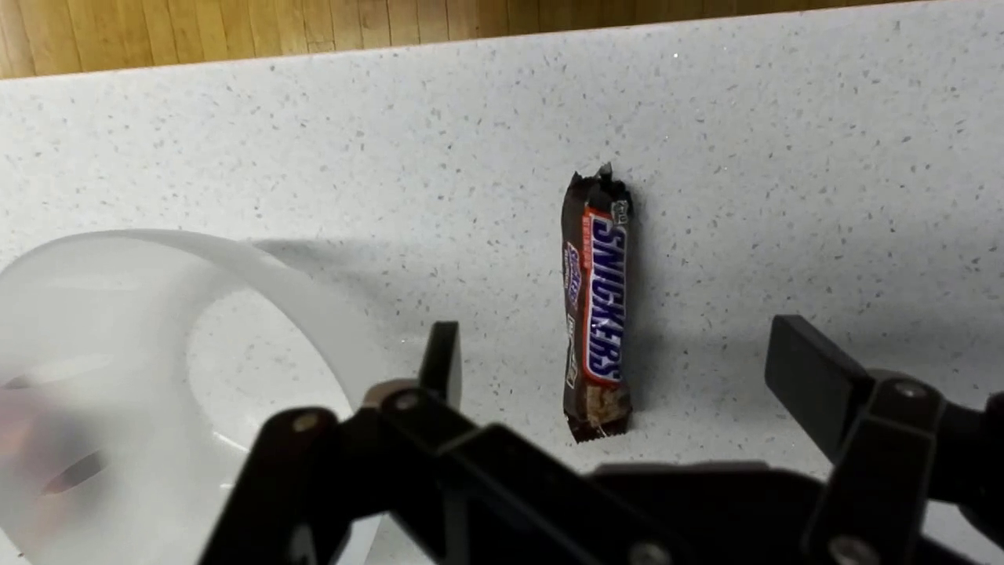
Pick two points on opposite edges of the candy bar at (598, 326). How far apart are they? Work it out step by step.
Actual size ~ 13.3 cm
Edges: (598, 171), (598, 438)
Size in pixels = 438 - 171 = 267 px
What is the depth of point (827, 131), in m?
0.252
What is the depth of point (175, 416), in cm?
34.4
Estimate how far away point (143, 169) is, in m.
0.311
